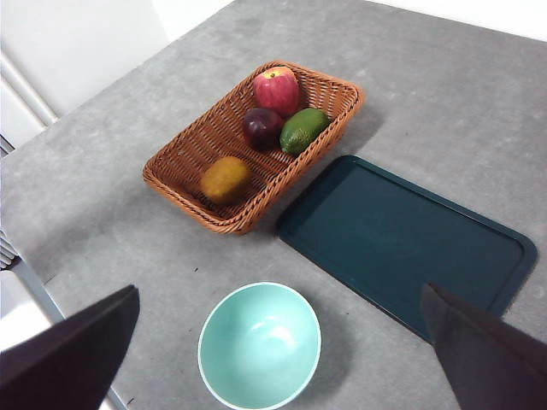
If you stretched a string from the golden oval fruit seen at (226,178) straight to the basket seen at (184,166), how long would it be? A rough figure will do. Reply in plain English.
Between the golden oval fruit seen at (226,178) and the basket seen at (184,166), the distance is 103 mm.
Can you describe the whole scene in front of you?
I see a grey tabletop with a brown woven basket holding a red apple-like fruit, a dark purple one, a green one and a yellowish-brown one. A dark rectangular tray lies to the right of the basket, and an empty pale mint bowl sits nearer to me. Two dark gripper fingers show at the lower left and right edges.
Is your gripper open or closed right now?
My gripper is open, with its two dark fingers wide apart.
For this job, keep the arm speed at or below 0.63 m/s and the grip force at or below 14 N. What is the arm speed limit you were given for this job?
0.63 m/s
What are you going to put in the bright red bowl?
The bowl I see isn't red; it is pale mint green.
